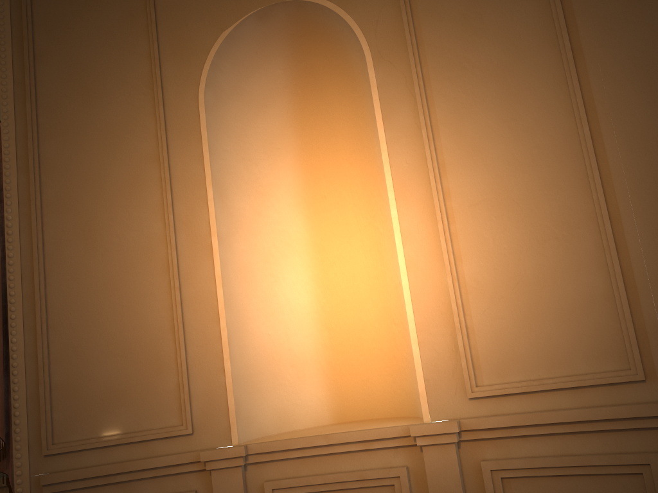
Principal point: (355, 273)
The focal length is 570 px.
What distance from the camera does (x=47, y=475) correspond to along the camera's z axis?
8.67 ft

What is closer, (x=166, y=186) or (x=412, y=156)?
(x=412, y=156)

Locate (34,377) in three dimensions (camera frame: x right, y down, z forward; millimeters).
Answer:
(-1551, 508, 2754)

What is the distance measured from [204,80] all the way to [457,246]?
64.5 inches

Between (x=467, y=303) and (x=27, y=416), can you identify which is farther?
(x=27, y=416)

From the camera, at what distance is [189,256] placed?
2.91m

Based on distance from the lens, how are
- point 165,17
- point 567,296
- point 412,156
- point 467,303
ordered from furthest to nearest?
point 165,17 > point 412,156 > point 467,303 > point 567,296

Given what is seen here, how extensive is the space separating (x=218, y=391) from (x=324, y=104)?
1.76 metres

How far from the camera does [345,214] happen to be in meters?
3.26

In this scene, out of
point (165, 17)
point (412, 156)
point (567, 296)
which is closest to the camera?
point (567, 296)

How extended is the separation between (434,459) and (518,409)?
1.40 ft

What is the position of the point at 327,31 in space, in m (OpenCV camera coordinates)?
(-0.16, -1.34, 3.16)

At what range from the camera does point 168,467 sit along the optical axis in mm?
2714

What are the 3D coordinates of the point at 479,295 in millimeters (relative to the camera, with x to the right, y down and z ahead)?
(547, 100, 2507)

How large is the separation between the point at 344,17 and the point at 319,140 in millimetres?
713

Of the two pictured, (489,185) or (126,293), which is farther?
(126,293)

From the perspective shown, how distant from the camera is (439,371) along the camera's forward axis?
2549 mm

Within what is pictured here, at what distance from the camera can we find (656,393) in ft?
6.96

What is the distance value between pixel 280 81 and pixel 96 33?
3.36 feet

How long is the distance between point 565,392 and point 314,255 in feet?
5.15

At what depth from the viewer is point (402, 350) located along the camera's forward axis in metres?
2.92

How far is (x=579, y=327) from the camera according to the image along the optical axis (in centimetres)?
229

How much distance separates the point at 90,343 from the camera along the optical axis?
2819 millimetres
